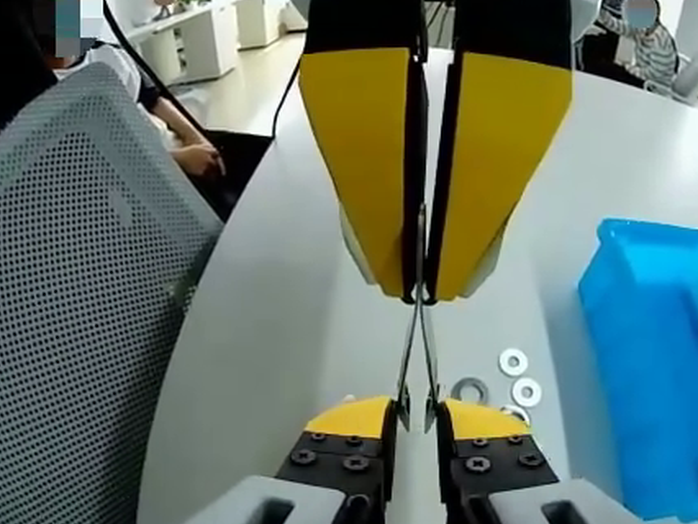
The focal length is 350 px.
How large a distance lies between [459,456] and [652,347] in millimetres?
108

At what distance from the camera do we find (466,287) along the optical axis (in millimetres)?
62

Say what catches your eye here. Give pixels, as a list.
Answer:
- tweezers (430, 352)

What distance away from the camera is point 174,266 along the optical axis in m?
0.219

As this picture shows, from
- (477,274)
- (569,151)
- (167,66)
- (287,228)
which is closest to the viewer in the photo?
(477,274)

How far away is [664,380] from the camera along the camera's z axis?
3.59 inches

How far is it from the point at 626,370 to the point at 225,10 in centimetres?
357.3

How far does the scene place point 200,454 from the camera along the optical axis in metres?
0.142

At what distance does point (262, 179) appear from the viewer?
0.934ft

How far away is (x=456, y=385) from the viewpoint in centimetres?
15.7

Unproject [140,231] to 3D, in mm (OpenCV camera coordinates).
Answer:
(-138, -17, 197)

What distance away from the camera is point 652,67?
111.5 cm

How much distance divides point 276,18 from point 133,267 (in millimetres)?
4310

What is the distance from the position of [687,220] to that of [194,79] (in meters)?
3.593

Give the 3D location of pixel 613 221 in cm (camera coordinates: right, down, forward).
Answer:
(14.4, -2.1, 14.9)

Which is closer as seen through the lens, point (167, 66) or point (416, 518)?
point (416, 518)

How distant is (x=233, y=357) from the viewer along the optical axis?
0.177m

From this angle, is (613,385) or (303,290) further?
(303,290)
